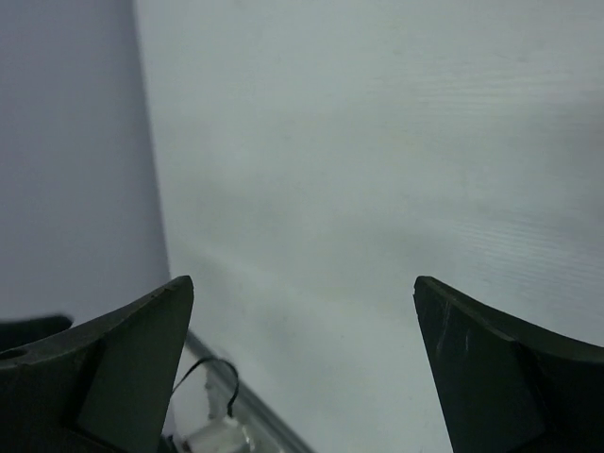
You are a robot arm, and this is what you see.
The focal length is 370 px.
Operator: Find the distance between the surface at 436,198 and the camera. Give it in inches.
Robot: 8.6 in.
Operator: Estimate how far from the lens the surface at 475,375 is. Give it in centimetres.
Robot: 9.8 cm.
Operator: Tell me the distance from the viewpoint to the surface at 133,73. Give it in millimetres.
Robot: 620 mm.
